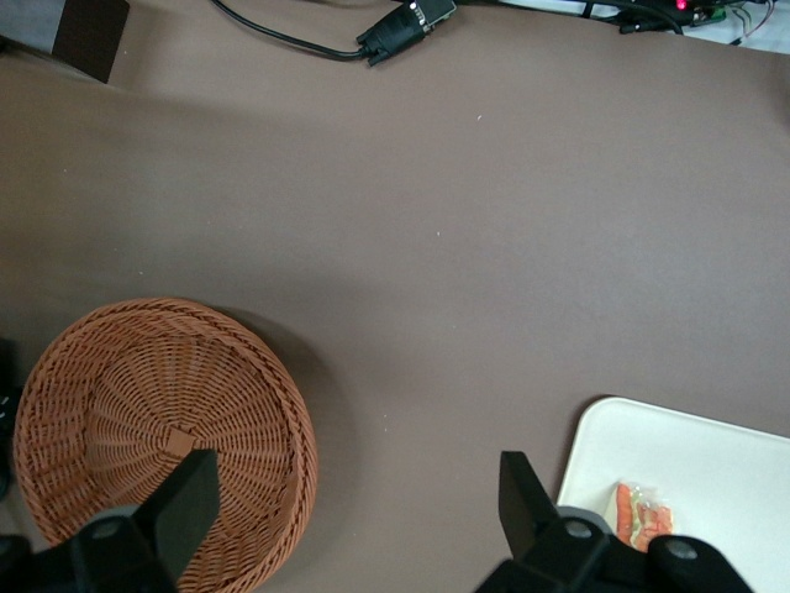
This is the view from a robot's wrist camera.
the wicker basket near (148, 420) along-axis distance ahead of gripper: 29.3 centimeters
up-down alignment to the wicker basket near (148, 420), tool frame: down 11.4 centimeters
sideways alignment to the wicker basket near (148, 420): left 23.3 centimeters
